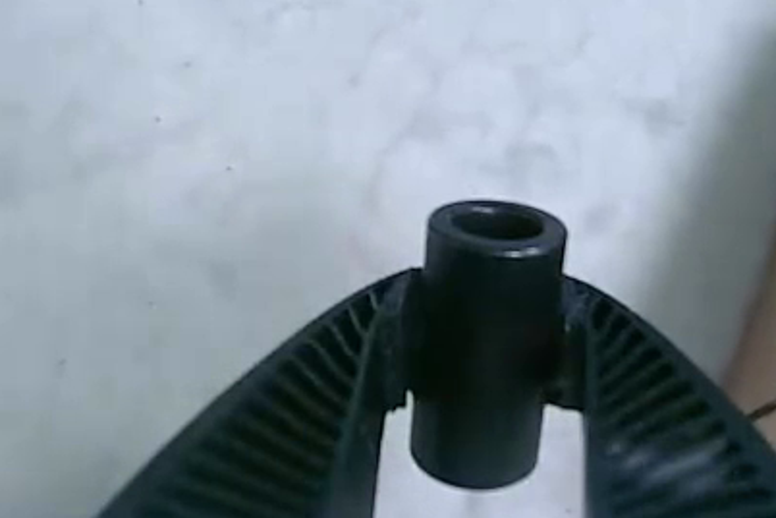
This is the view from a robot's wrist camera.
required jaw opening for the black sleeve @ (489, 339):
2.0 cm
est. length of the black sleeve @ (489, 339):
4.2 cm
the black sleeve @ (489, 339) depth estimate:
12.0 cm
